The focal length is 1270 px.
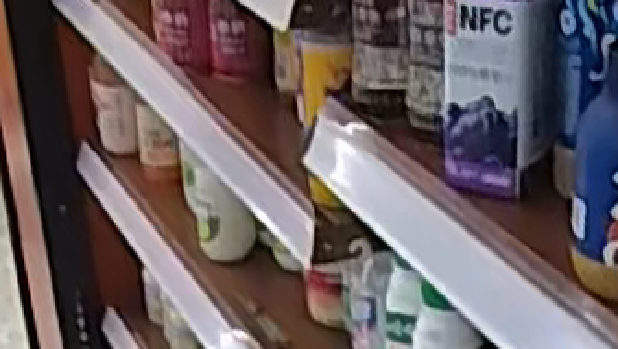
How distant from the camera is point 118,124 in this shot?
1.98 meters

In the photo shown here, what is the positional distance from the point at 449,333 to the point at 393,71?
0.655 ft

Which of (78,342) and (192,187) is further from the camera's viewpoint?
(78,342)

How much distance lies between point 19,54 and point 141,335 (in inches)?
20.72

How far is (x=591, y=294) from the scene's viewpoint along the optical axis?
695mm

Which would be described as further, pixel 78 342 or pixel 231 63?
pixel 78 342

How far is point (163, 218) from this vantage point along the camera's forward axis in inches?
76.72

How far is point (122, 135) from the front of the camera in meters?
2.00

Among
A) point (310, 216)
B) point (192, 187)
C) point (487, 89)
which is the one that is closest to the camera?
point (487, 89)

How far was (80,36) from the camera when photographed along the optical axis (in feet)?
6.29

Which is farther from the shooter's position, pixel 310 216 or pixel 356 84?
pixel 310 216

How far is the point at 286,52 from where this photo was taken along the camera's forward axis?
129.6cm

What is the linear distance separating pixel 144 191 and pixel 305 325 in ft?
1.87

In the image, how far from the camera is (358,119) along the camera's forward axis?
3.278 ft

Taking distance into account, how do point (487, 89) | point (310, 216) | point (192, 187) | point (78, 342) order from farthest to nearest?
1. point (78, 342)
2. point (192, 187)
3. point (310, 216)
4. point (487, 89)

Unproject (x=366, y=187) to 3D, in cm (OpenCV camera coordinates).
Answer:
(4.4, 1.0, 97.8)

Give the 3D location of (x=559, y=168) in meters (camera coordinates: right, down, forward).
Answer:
(0.161, -0.004, 0.809)

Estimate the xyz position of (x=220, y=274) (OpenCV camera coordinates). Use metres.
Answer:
(-0.114, 0.129, 1.663)

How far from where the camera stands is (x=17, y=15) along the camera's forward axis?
2155mm

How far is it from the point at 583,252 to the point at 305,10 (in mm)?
389

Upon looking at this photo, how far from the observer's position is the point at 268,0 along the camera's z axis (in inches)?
41.72

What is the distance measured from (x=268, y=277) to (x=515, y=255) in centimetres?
85.7

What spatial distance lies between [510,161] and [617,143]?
16.8 cm
